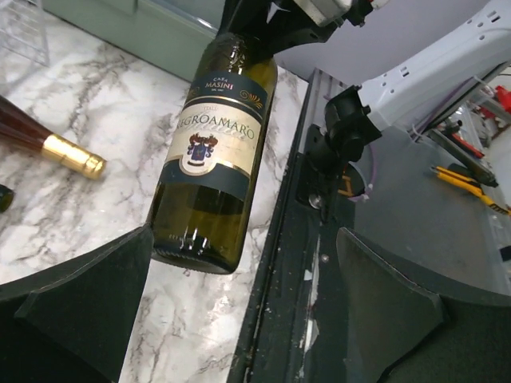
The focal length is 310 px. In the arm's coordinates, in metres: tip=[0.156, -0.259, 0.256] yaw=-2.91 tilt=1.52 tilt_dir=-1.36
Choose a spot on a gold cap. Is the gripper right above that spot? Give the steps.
Gold cap: at (61, 151)
Where the gripper would land: (165, 339)
Error right in the picture ≈ -0.154 m
Error up in the picture ≈ 0.176 m
Picture right, in the arm's axes = (cos(yaw), sin(yaw)) = (cos(-2.91), sin(-2.91)) = (-0.973, -0.230)
Picture up, in the arm's axes = (-sin(yaw), cos(yaw)) = (0.230, -0.973)
Move = error right × picture right + error up × picture up = -0.154 × (-0.973, -0.230) + 0.176 × (0.230, -0.973) = (0.190, -0.136) m
Target = tip + move = (0.156, -0.259) + (0.190, -0.136) = (0.346, -0.395) m
Length of the move = √(0.190² + (-0.136)²) = 0.234 m
Lined up (within 0.02 m)? 0.234 ≥ 0.02, so no
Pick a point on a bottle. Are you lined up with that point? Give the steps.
Bottle: at (200, 213)
Where the gripper would land: (165, 339)
Error right in the picture ≈ -0.013 m, ignoring height (the point only appears right of the landing spot because of the viewpoint)
Error up in the picture ≈ 0.040 m
Picture right, in the arm's axes = (cos(yaw), sin(yaw)) = (cos(-2.91), sin(-2.91)) = (-0.973, -0.230)
Picture up, in the arm's axes = (-sin(yaw), cos(yaw)) = (0.230, -0.973)
Move = error right × picture right + error up × picture up = -0.013 × (-0.973, -0.230) + 0.040 × (0.230, -0.973) = (0.022, -0.036) m
Target = tip + move = (0.156, -0.259) + (0.022, -0.036) = (0.178, -0.295) m
Length of the move = √(0.022² + (-0.036)²) = 0.042 m
Lined up (within 0.02 m)? 0.042 ≥ 0.02, so no
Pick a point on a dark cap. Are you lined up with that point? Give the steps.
Dark cap: at (5, 193)
Where the gripper would land: (165, 339)
Error right in the picture ≈ -0.175 m
Error up in the picture ≈ 0.102 m
Picture right, in the arm's axes = (cos(yaw), sin(yaw)) = (cos(-2.91), sin(-2.91)) = (-0.973, -0.230)
Picture up, in the arm's axes = (-sin(yaw), cos(yaw)) = (0.230, -0.973)
Move = error right × picture right + error up × picture up = -0.175 × (-0.973, -0.230) + 0.102 × (0.230, -0.973) = (0.194, -0.059) m
Target = tip + move = (0.156, -0.259) + (0.194, -0.059) = (0.350, -0.318) m
Length of the move = √(0.194² + (-0.059)²) = 0.203 m
Lined up (within 0.02 m)? 0.203 ≥ 0.02, so no
